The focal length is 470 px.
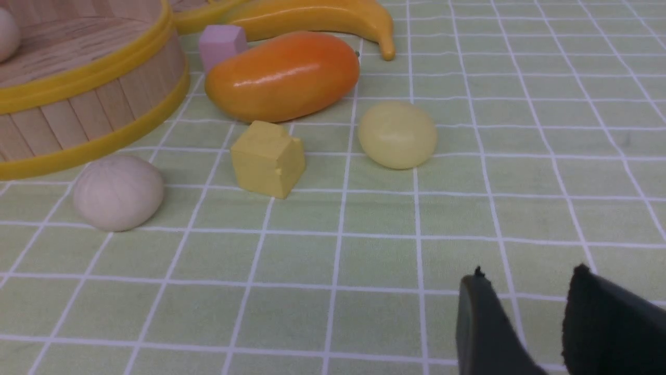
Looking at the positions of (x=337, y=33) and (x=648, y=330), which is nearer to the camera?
(x=648, y=330)

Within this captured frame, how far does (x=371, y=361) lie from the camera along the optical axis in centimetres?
23.1

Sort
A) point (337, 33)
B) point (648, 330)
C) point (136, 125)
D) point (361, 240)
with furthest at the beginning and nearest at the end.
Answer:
point (337, 33)
point (136, 125)
point (361, 240)
point (648, 330)

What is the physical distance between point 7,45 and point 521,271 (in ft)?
1.413

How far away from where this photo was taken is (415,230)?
0.958 feet

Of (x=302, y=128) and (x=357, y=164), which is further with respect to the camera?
(x=302, y=128)

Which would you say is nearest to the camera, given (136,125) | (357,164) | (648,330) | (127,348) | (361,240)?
(648,330)

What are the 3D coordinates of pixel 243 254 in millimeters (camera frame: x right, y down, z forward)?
(-60, 35, 284)

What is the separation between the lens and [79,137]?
0.343 metres

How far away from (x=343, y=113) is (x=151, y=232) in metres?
0.176

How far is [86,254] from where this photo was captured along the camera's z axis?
0.946 ft

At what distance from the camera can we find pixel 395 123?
31.8 cm

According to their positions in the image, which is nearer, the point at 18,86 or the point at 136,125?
the point at 18,86

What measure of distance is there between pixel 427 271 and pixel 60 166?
275 millimetres

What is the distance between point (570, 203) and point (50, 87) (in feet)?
1.132

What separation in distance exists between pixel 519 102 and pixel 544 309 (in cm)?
20.1

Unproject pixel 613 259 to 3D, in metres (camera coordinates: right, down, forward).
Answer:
(0.154, 0.036, 0.270)

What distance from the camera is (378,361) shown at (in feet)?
0.758

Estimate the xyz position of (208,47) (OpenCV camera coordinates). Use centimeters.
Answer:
(-11.7, -13.0, 41.4)

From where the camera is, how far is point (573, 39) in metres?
0.466

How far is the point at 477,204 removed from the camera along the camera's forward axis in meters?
0.307

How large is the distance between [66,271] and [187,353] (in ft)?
0.329

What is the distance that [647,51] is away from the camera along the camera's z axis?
0.443 m
